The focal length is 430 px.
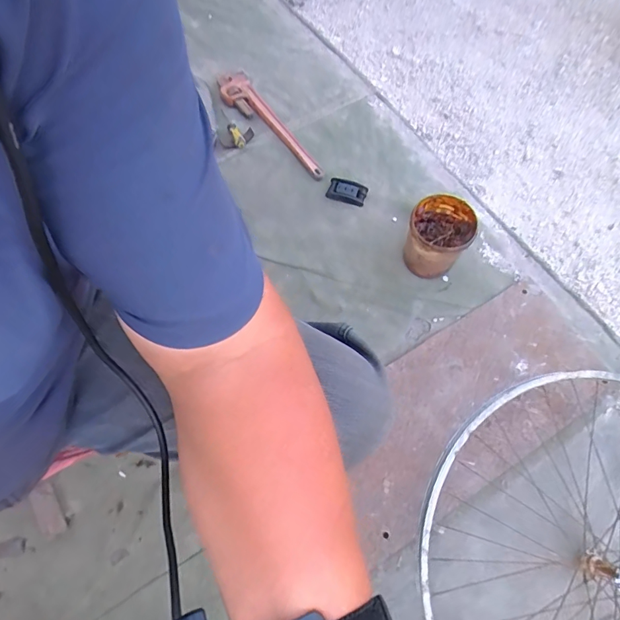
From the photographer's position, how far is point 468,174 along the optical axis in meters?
1.04

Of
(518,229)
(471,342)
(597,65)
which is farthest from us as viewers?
(597,65)

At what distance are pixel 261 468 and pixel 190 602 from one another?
59.9 cm

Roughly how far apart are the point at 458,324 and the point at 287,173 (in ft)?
1.71

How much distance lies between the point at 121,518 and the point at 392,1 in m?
1.47

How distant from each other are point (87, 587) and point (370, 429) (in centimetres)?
63.6

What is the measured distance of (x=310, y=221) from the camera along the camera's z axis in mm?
974

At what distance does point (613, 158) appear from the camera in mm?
994

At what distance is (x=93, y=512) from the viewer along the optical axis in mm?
728

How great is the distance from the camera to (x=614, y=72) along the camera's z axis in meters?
1.03

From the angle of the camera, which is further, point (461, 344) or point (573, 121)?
point (573, 121)

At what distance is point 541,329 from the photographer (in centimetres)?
83.9

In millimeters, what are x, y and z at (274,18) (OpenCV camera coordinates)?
(-98, -812, 1206)

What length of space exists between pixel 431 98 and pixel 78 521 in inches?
47.98

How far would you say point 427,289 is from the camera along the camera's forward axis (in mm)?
892

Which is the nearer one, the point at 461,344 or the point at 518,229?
the point at 461,344

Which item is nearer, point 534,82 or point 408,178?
point 408,178

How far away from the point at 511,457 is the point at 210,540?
64.8 centimetres

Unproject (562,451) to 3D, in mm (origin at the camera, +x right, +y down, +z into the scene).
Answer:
(424, 239, 730)

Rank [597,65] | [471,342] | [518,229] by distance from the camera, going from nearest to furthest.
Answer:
[471,342] → [518,229] → [597,65]

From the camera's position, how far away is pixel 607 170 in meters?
0.98

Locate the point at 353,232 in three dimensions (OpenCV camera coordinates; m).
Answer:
(0.094, -0.169, 0.943)

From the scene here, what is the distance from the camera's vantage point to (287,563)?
21.2cm
